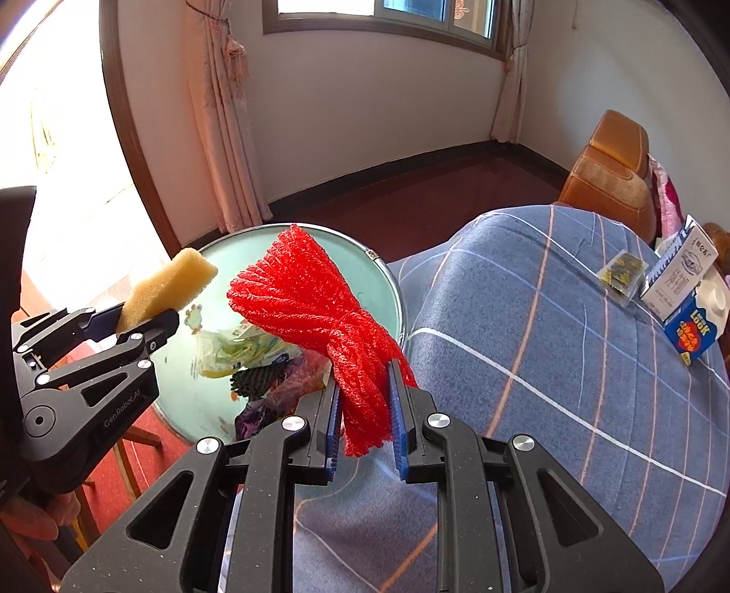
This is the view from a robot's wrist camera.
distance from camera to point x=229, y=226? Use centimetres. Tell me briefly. 95.1 centimeters from the camera.
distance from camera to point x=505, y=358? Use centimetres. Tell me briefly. 17.0 centimeters from the camera.
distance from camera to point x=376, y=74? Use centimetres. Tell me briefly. 100.4 centimeters from the camera.
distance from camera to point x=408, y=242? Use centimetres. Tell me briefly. 120.0 centimeters from the camera.
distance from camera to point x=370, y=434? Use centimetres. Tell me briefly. 10.0 centimeters from the camera.
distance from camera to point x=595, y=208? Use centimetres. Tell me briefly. 72.3 centimeters from the camera.
